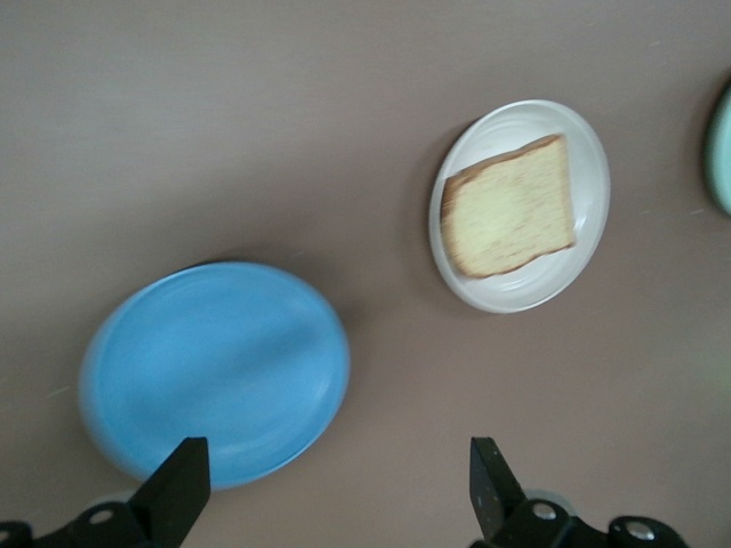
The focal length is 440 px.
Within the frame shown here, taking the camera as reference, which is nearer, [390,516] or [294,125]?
[294,125]

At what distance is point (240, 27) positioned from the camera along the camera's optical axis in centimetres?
32.5

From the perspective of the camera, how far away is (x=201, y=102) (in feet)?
1.076

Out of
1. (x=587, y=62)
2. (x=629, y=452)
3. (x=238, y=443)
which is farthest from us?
(x=629, y=452)

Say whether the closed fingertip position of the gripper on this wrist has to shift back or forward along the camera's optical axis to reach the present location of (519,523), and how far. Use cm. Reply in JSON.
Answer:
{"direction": "back", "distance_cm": 6.4}

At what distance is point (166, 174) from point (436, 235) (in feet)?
0.763

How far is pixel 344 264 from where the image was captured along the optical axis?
1.312 ft

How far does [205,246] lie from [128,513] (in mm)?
273

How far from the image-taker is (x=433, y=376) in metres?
0.466

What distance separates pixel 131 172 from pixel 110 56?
3.09 inches

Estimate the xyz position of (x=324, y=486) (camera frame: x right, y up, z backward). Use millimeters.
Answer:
(-46, -214, -454)

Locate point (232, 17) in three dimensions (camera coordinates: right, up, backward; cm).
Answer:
(-10.0, 19.2, -32.1)

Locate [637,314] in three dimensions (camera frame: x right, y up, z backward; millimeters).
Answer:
(335, -44, -547)

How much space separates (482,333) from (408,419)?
121 millimetres

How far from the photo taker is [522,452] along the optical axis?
54.1cm

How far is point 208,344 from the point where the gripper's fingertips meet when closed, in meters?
0.240

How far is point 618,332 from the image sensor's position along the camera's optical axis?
21.44 inches

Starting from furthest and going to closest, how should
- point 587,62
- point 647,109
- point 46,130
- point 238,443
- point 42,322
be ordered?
point 647,109 > point 587,62 > point 238,443 > point 42,322 > point 46,130

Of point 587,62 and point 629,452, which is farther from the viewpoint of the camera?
point 629,452

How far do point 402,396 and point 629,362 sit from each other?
32.0cm

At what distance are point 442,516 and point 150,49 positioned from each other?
549mm

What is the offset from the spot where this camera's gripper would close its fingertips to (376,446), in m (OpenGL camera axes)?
(0.018, -0.114, -0.299)

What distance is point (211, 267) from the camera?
13.34 inches

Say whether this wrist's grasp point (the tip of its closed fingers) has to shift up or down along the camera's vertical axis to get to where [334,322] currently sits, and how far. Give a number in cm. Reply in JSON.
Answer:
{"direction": "up", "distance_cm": 2.4}

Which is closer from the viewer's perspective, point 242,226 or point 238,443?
point 242,226

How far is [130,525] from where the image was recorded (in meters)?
0.100

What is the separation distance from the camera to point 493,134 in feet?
1.351
